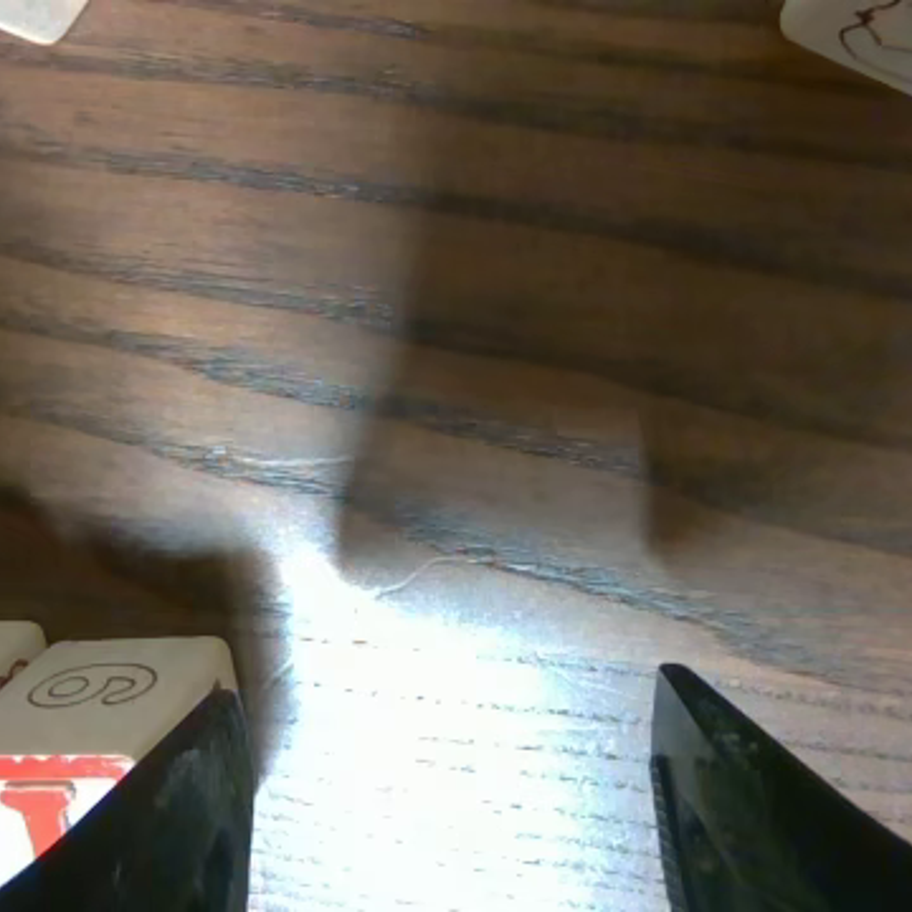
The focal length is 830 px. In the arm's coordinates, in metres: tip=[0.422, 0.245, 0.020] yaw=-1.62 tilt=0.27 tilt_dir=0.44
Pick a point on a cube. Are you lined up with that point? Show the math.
Cube: at (26, 763)
Where the gripper would land: (450, 655)
Offset right in the image ≈ -0.049 m
Offset up in the image ≈ -0.004 m
Image right, in the arm's axes = (cos(yaw), sin(yaw)) = (cos(-1.62), sin(-1.62)) = (-0.049, -0.999)
Image up, in the arm's axes = (-sin(yaw), cos(yaw)) = (0.999, -0.049)
Move = offset right × image right + offset up × image up = -0.049 × (-0.049, -0.999) + (-0.004) × (0.999, -0.049) = (-0.002, 0.049) m
Goal = tip + move = (0.422, 0.245) + (-0.002, 0.049) = (0.420, 0.294) m
Distance to move = √((-0.002)² + 0.049²) = 0.049 m
Lined up (within 0.02 m)? 0.049 ≥ 0.02, so no
